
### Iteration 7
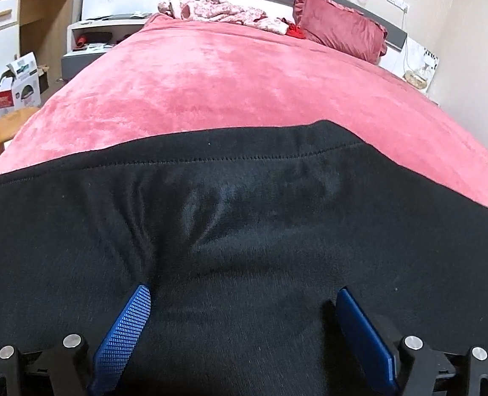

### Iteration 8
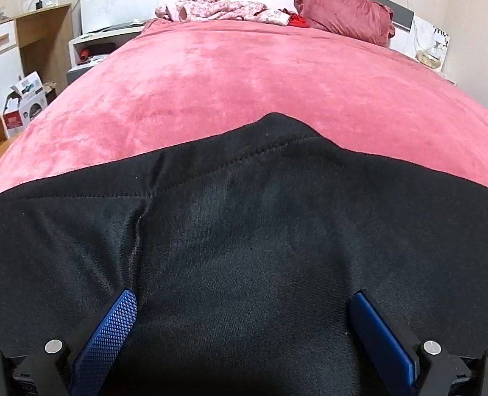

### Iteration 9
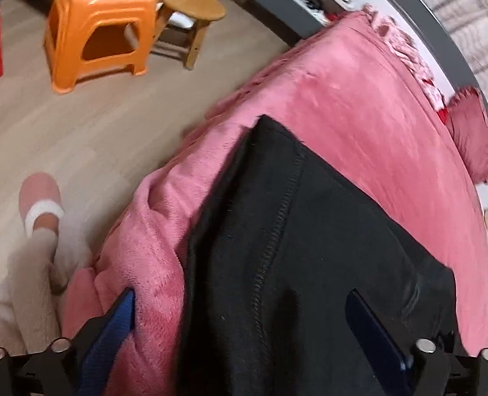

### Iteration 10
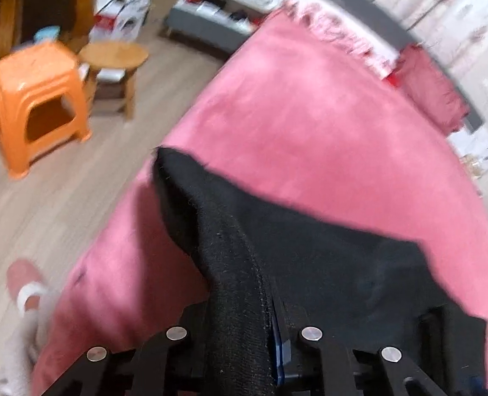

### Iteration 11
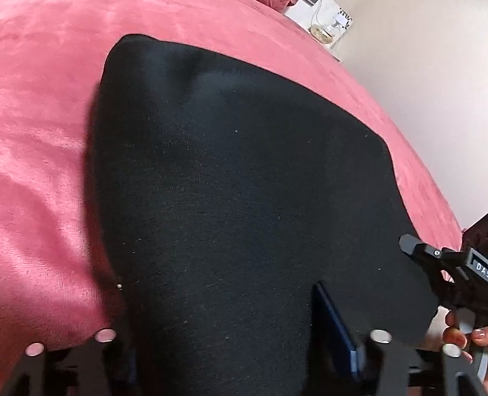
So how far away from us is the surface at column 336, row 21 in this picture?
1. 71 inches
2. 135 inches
1

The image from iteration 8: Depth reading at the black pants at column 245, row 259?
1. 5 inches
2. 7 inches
1

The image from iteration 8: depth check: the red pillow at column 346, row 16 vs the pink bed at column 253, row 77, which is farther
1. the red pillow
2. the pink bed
1

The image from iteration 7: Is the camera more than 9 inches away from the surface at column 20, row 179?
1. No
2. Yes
1

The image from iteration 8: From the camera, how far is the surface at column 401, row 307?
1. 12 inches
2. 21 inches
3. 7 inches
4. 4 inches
4

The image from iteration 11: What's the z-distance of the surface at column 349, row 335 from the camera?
3 inches

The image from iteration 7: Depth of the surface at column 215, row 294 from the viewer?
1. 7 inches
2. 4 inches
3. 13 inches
2

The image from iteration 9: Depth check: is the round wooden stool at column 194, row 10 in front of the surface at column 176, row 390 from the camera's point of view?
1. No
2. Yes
1

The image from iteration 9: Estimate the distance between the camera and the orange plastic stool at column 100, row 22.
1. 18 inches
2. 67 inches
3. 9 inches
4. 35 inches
1

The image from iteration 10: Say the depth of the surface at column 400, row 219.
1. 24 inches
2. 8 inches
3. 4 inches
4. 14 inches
4

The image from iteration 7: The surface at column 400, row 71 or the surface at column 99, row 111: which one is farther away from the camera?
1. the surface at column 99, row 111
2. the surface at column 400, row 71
2

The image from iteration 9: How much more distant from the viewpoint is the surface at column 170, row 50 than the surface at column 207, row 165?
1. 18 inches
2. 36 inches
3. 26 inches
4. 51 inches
3

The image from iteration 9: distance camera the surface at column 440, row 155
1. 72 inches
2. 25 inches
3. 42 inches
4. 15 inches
2

